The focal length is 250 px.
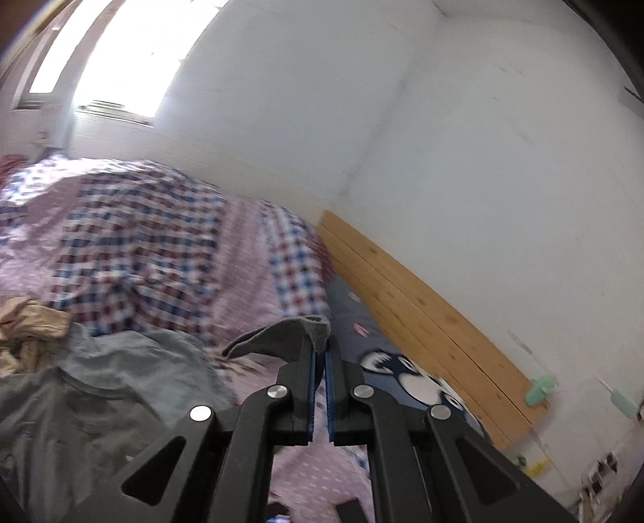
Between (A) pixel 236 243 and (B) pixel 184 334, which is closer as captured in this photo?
(B) pixel 184 334

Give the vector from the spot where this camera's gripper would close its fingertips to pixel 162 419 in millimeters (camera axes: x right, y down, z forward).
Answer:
(-327, 262, 259)

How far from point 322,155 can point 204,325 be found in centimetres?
109.1

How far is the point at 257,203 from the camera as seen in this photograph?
0.994 meters

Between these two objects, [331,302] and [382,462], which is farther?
[331,302]

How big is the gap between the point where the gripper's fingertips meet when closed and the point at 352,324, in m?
0.866

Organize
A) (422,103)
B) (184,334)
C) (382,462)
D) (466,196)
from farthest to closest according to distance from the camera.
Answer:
1. (422,103)
2. (466,196)
3. (184,334)
4. (382,462)

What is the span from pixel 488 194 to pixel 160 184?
126.7 centimetres

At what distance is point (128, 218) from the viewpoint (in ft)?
1.936

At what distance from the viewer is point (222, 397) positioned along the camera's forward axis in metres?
0.521

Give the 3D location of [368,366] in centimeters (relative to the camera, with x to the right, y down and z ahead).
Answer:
(17.4, 29.5, 79.1)

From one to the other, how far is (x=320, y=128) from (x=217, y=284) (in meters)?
0.987

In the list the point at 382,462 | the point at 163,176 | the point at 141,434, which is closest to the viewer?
the point at 382,462

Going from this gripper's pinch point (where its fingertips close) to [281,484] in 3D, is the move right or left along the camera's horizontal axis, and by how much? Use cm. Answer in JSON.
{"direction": "left", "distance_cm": 7.8}

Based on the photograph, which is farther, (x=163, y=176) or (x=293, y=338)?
(x=163, y=176)

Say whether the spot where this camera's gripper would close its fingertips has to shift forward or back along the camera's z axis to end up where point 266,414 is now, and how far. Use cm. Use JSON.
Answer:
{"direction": "back", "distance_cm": 6.5}

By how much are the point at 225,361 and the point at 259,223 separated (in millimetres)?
507

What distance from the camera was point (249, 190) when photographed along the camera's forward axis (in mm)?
1196

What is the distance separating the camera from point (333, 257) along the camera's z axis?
1372 mm

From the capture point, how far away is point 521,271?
68.2 centimetres

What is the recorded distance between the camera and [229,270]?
79.1 centimetres

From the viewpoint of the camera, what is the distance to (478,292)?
2.640ft

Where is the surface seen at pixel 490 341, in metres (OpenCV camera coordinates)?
(0.620, 0.222, 0.710)

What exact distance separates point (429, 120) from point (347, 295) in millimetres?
1048

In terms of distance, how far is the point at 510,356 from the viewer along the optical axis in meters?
0.657

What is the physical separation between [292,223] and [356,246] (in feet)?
1.611

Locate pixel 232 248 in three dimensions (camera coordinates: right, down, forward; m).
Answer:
(-0.293, -0.107, 0.819)
